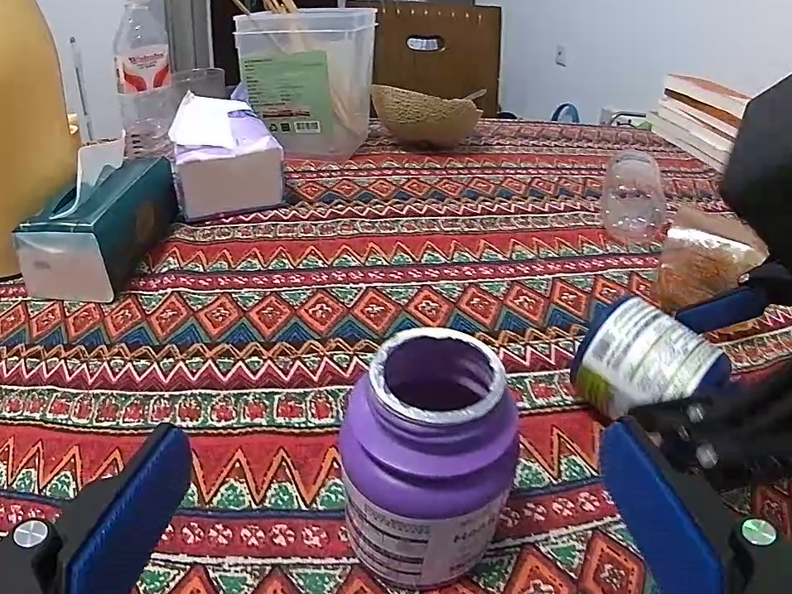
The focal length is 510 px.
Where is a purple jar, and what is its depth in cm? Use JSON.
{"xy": [427, 437], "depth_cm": 14.1}
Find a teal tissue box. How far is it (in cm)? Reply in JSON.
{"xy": [82, 254], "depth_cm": 31.5}
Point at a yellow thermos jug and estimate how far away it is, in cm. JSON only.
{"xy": [4, 142], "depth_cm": 31.3}
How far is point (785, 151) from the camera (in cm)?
10.0
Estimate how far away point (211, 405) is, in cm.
26.4
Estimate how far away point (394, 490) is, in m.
0.15
